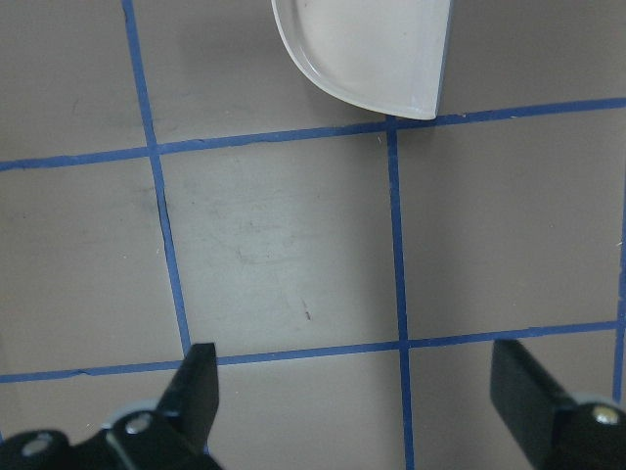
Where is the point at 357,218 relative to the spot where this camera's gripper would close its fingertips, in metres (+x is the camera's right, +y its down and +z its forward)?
(0.027, -0.054, 0.315)

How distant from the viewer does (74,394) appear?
0.520 meters

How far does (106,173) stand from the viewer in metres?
0.463

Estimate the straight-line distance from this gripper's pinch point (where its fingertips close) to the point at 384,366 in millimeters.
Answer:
375

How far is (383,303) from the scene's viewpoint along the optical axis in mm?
495

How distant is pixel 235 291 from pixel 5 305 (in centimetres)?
25.2

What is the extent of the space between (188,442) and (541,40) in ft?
1.571

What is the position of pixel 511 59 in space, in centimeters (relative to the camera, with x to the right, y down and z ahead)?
(18.3, -16.8, 43.9)

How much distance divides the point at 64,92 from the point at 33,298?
22.1 centimetres

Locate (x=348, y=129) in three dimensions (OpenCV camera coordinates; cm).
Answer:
(2.8, -10.3, 45.4)

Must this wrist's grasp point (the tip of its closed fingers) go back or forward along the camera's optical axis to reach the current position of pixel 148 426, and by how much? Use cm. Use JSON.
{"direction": "back", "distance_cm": 6.5}

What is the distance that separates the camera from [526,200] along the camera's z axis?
47.0cm

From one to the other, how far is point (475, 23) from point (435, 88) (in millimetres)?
71

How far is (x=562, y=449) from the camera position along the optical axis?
0.081 meters

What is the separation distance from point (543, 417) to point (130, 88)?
1.480ft

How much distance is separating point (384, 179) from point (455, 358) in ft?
0.712

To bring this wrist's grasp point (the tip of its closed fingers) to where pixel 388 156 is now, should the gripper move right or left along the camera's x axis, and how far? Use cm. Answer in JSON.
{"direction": "right", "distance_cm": 5.7}

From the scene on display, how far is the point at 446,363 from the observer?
0.512 metres

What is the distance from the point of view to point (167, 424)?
9.6 centimetres

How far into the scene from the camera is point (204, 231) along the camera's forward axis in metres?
0.477

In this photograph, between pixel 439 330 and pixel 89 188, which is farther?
pixel 439 330

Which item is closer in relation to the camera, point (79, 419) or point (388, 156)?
point (388, 156)

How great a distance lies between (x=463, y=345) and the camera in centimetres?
50.6

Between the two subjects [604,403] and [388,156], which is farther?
[388,156]

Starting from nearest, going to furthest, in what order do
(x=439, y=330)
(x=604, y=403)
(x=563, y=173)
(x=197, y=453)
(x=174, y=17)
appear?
(x=197, y=453) → (x=604, y=403) → (x=174, y=17) → (x=563, y=173) → (x=439, y=330)

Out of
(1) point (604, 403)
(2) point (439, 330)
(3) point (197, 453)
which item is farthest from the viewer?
(2) point (439, 330)

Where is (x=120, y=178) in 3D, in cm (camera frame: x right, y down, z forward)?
(-20.3, -5.6, 46.5)
